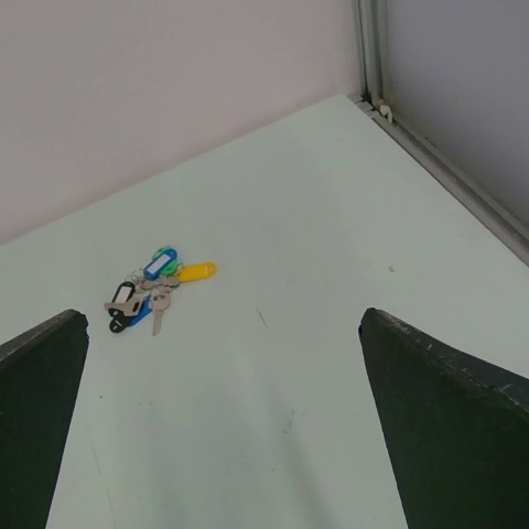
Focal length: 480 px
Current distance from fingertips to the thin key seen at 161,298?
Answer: 398 millimetres.
